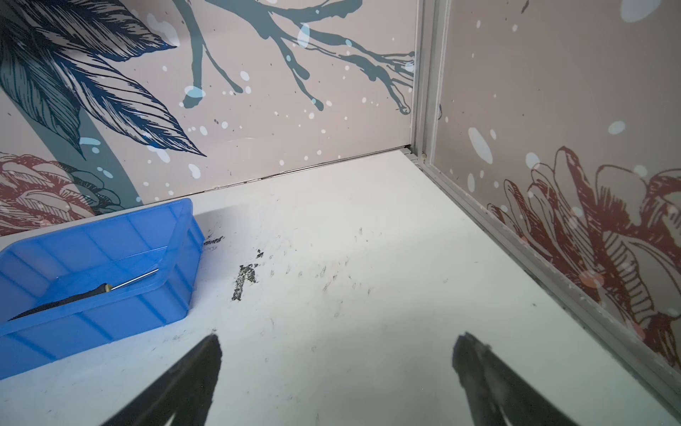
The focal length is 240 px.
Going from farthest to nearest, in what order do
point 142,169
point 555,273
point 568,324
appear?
point 142,169, point 555,273, point 568,324

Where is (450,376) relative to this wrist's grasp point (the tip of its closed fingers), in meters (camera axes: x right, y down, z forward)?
(0.084, 0.066, 0.083)

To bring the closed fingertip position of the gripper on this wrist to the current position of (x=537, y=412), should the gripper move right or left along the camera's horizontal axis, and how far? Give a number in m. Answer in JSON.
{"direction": "right", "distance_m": 0.051}

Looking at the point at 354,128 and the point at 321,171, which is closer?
the point at 321,171

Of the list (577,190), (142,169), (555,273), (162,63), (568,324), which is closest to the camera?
(568,324)

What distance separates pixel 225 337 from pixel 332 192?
0.234 meters

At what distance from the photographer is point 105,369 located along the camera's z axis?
8.32 inches

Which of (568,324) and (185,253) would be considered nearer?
(568,324)

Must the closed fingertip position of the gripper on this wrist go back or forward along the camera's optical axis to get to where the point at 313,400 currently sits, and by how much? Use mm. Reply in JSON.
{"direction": "forward", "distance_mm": 82}

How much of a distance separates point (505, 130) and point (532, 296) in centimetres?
20.2

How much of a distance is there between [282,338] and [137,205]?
1.446ft

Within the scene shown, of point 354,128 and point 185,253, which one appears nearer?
point 185,253

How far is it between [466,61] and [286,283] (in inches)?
15.17

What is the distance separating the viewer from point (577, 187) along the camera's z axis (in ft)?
0.797

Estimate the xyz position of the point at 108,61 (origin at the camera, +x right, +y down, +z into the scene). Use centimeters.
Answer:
(-34.8, -20.9, 35.9)

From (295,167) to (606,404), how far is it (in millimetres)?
479

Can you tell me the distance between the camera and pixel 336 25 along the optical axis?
1.280 ft

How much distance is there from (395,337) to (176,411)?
0.171 m

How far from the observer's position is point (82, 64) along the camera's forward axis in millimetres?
354

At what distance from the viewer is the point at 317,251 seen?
0.954ft

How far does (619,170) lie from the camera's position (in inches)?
8.17

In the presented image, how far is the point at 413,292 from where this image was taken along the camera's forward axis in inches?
9.21

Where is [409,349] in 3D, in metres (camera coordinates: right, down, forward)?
(0.058, 0.107, 0.196)

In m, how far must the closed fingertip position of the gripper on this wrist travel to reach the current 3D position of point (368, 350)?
0.122

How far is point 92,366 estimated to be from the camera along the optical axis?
21.4 cm

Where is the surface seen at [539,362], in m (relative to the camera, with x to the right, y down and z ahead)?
(0.150, 0.107, 0.178)

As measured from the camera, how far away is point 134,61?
1.199 ft
